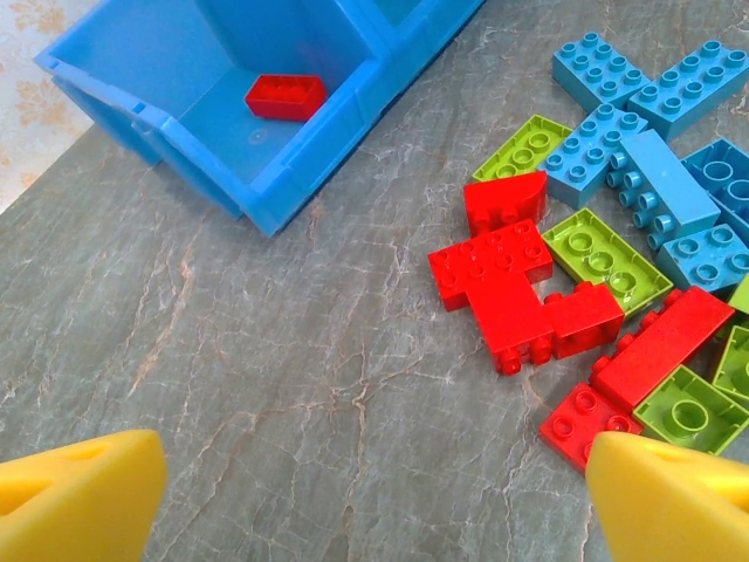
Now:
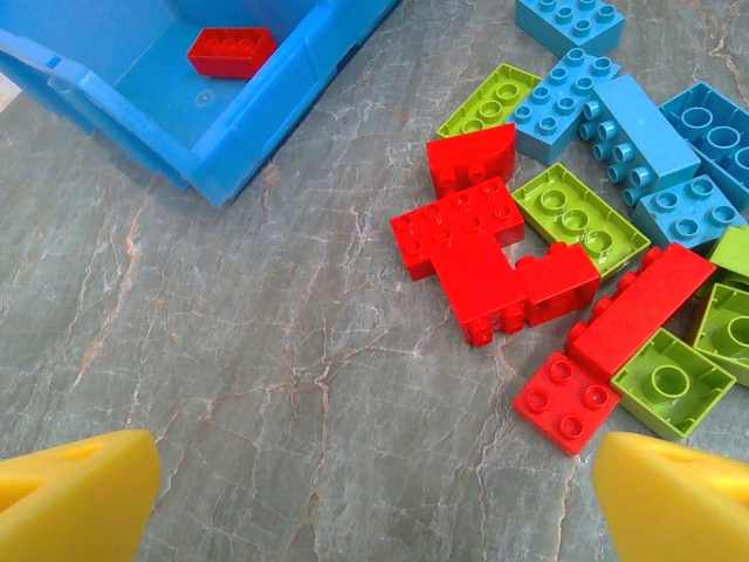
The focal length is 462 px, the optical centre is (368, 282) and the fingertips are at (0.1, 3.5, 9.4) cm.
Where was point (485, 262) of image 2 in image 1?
[515, 297]
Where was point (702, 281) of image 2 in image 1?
[721, 323]
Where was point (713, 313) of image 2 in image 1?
[732, 353]
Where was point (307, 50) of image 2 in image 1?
[356, 100]
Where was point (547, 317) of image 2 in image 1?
[573, 351]
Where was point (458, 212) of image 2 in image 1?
[491, 250]
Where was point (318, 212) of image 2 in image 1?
[360, 244]
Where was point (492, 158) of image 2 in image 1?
[523, 202]
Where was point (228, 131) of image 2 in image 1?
[283, 170]
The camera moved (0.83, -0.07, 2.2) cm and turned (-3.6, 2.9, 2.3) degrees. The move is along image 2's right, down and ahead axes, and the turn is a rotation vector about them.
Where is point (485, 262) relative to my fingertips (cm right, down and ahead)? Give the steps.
Same point in image 1: (515, 297)
Lens distortion: small
With the camera's turn undone = (515, 297) rotated by (3.6, -2.9, -2.3) degrees = (490, 263)
Disparity in x = 490 - 485 = 5 px, too small to triangulate
Estimated depth: about 21.4 cm
Right of the camera = (x - centre x) * depth / focal length = (485 - 368) * 21.4 / 462 = 5.4 cm
Down from the camera = (y - centre y) * depth / focal length = (262 - 282) * 21.4 / 462 = -0.9 cm
From the fingertips = (right, down, depth) - fingertips = (5.4, -0.9, 21.4) - (0.1, 3.5, 9.4) = (5.3, -4.4, 12.0) cm
Between the fingers? no
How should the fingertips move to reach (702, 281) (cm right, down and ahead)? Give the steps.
Same point in image 1: (721, 323)
Lens distortion: small
With the camera's turn undone = (721, 323) rotated by (3.6, -2.9, -2.3) degrees = (685, 280)
Disparity in x = 685 - 702 = -17 px
Pixels from centre = 685 - 368 = 317 px
Depth = (focal length * move right - pixels from centre * move ahead) / disparity = (462 * 0.83 - 317 * 2.2) / (-17) = (383.46 - 697.4) / (-17) = -313.94 / (-17) = 18.5 cm
Right of the camera: about 13.6 cm
Down from the camera: about 0.0 cm
From the fingertips = (right, down, depth) - fingertips = (13.6, 0.0, 18.5) - (0.1, 3.5, 9.4) = (13.5, -3.5, 9.1) cm
Between the fingers? no
